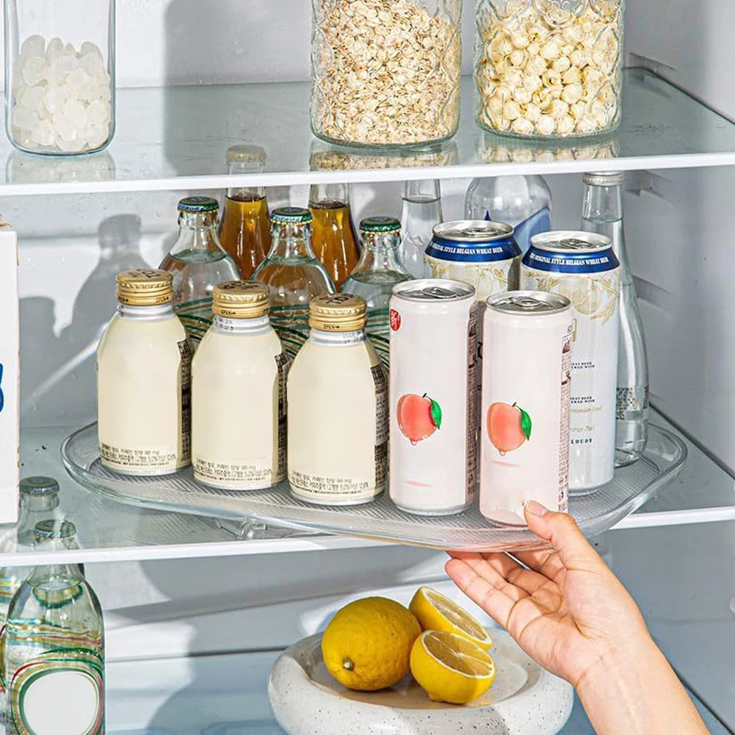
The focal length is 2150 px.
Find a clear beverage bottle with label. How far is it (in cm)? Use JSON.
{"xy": [631, 319], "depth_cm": 154.0}
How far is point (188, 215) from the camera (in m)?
1.470
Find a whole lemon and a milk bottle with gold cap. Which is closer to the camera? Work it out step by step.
Whole lemon: pixel (370, 644), depth ~ 155.9 cm
Milk bottle with gold cap: pixel (336, 408), depth ~ 139.1 cm
Comparison: 139.1 < 155.9
Closer to the camera: milk bottle with gold cap
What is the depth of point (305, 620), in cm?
175.8
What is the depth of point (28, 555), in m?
1.386
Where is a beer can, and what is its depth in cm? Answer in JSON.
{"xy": [591, 341], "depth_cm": 142.0}
